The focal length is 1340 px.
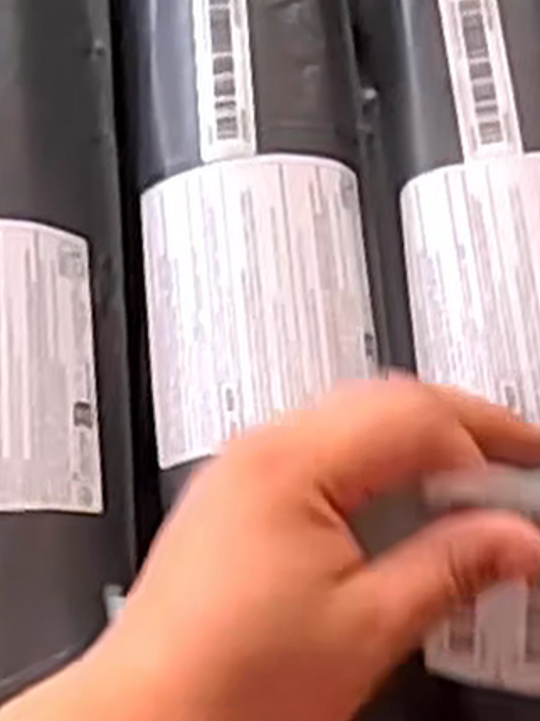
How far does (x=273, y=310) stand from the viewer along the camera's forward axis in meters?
0.44

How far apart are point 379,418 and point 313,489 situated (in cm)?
2.6

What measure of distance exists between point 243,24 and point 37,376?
0.468 feet

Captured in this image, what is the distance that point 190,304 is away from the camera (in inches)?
17.88

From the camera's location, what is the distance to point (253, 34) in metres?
0.47

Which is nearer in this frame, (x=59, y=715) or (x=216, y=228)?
(x=59, y=715)

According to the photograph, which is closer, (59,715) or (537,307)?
(59,715)

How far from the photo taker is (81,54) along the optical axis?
1.664 ft

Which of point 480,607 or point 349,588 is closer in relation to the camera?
point 349,588

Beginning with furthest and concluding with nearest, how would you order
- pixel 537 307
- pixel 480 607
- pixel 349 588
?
pixel 537 307 → pixel 480 607 → pixel 349 588

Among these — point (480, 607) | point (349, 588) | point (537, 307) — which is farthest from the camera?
point (537, 307)

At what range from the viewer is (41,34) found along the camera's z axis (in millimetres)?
498

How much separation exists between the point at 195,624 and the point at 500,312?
6.36 inches

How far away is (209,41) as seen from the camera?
18.55 inches

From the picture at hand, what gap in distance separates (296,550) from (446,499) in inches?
1.84

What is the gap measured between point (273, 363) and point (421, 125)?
0.334ft

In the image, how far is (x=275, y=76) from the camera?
1.535 feet

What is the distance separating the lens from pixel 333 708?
0.34 meters

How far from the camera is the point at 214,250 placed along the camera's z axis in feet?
1.49

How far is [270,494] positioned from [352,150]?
187 mm

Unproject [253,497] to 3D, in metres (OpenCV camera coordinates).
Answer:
(-0.004, 0.034, 0.336)

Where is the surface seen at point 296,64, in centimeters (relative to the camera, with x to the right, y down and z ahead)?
(1.0, -10.5, 47.3)

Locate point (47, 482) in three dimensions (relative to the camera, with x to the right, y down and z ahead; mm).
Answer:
(-72, 40, 446)
